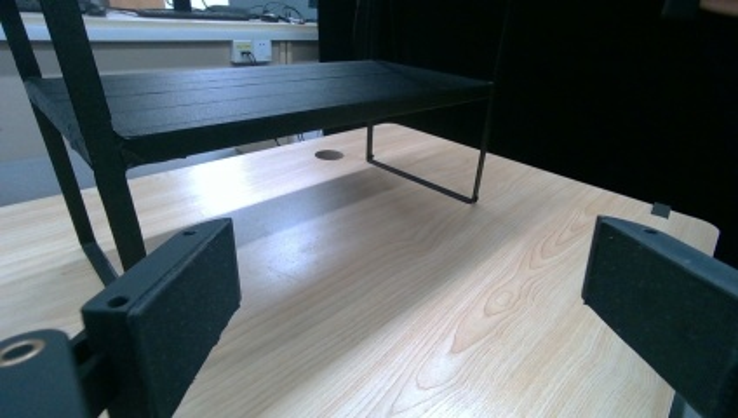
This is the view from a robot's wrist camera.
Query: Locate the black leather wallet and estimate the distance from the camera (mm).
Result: I can't answer that: there isn't a black leather wallet in the photo.
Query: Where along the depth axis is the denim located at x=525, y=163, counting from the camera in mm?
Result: I can't find the denim in this picture.
